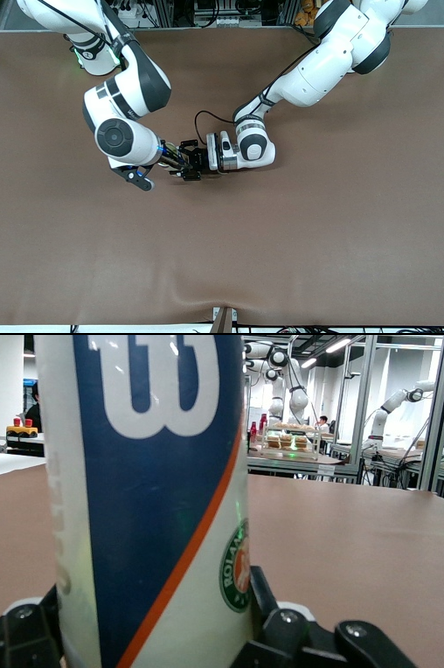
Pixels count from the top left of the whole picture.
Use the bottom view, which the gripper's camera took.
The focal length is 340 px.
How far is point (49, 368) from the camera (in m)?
0.092
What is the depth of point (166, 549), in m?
0.091
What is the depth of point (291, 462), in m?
1.737
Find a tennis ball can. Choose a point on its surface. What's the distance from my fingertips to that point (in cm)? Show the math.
Where the fingertips would meet: pixel (165, 590), depth ≈ 16.4 cm
Tennis ball can: pixel (140, 467), depth ≈ 8.8 cm
Forward = object depth - fingertip depth = 8.8 - 16.4 = -7.6 cm
Right of the fingertips ≈ -0.2 cm
Down from the fingertips ≈ -6.1 cm
Distance = √(forward² + right² + down²) = √((-7.6)² + (-0.2)² + (-6.1)²) = 9.7 cm
